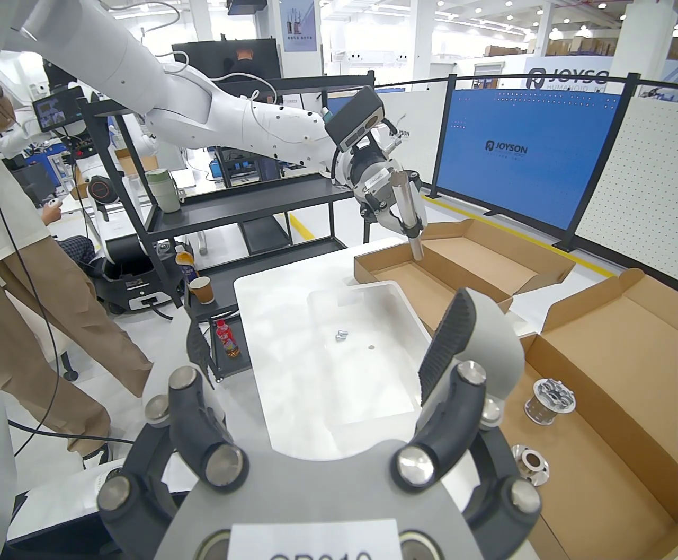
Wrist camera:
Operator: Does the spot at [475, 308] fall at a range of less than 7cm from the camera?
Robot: Nope.
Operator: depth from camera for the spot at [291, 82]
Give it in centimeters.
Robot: 77.1cm.
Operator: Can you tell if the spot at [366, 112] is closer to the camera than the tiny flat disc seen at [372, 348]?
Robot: Yep.
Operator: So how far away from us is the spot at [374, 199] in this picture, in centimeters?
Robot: 35.0cm.
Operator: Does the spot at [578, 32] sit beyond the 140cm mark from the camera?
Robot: Yep.
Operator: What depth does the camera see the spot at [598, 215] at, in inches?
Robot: 63.8in.
